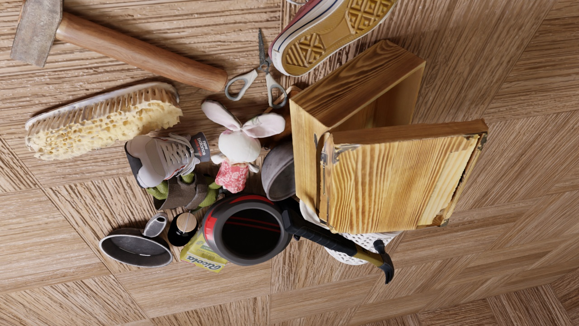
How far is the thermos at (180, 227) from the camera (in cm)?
99.3
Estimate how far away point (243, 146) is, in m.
0.758
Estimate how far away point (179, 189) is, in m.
0.871
